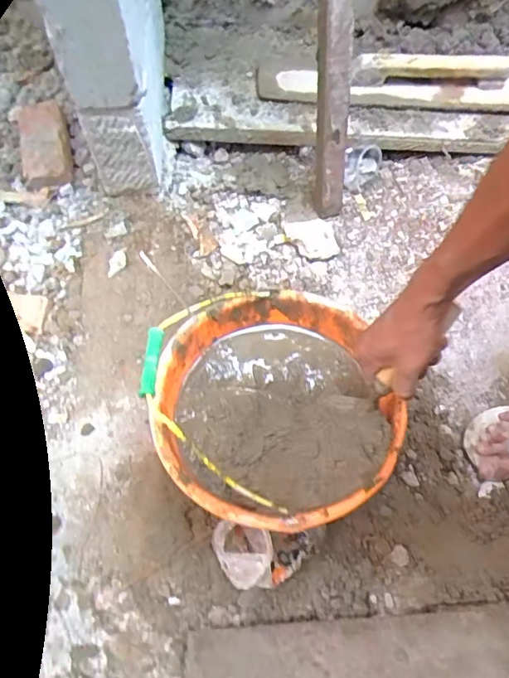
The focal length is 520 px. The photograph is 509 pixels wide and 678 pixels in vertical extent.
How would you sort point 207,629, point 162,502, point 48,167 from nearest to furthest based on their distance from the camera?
point 207,629, point 162,502, point 48,167

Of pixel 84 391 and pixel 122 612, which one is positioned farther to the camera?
pixel 84 391

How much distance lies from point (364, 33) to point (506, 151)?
0.75 m

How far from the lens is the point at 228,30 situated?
1081 mm

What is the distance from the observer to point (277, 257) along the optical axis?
904mm

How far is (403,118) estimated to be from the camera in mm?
959

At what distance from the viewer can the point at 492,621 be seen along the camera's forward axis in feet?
2.12

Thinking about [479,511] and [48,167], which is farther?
[48,167]

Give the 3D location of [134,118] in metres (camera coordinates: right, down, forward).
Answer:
(-0.175, -0.322, 0.754)

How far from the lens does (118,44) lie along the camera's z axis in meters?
0.65

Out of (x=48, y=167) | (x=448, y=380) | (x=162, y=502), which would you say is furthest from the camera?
(x=48, y=167)

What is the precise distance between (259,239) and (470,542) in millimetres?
583

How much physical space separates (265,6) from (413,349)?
0.88 meters

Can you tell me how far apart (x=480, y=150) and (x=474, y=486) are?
24.75 inches

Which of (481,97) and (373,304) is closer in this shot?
(373,304)

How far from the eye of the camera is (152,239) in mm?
890

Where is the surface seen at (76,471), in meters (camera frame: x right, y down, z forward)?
(-0.254, 0.189, 0.734)

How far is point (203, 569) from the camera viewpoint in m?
0.70

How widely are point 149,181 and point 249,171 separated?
0.611 feet

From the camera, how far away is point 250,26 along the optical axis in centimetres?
107.2

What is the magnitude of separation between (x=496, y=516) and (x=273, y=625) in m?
0.35

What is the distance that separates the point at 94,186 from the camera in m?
0.94

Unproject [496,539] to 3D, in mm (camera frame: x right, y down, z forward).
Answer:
(338, 281, 721)
